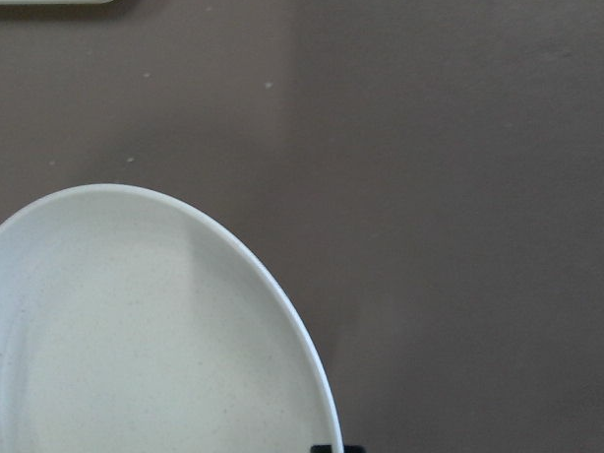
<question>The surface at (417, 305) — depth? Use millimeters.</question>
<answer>Maybe 227 mm.</answer>
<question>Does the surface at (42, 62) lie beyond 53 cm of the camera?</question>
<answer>no</answer>
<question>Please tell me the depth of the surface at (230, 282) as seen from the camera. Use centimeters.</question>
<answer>19 cm or so.</answer>
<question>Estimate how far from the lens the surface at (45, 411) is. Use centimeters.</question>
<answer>Somewhere near 21 cm.</answer>
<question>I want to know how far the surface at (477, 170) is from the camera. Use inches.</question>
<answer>Around 9 in.</answer>
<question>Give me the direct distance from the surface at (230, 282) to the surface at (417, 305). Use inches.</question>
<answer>4 in or so.</answer>
